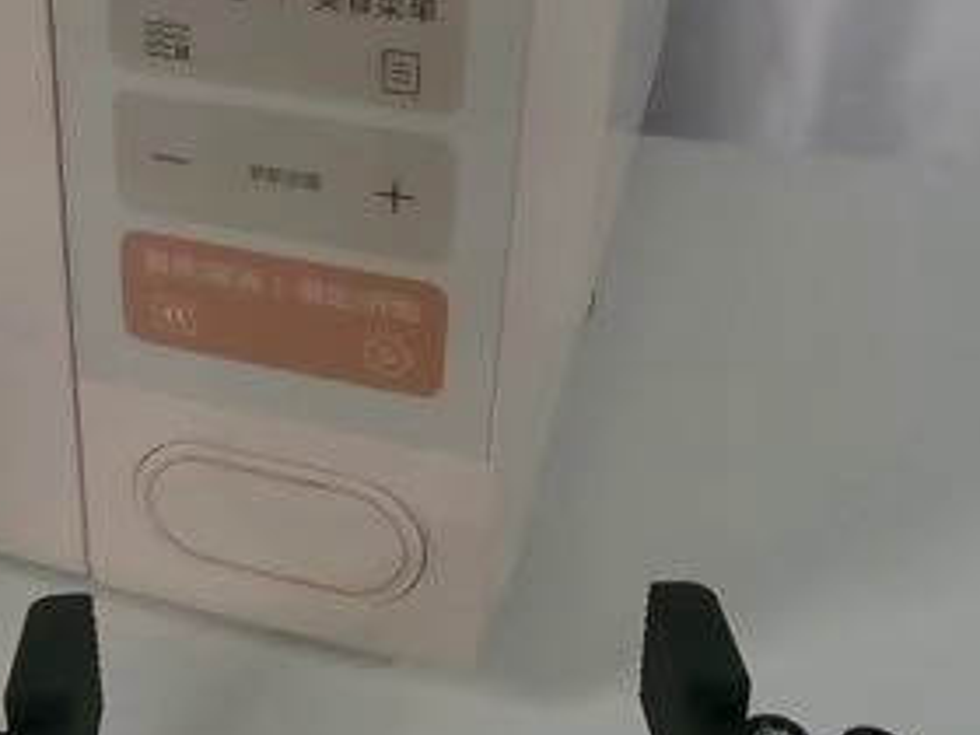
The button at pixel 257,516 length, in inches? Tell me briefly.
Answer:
Estimated 2.2 in.
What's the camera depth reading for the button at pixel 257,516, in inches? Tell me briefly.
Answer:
I'd say 10.6 in.
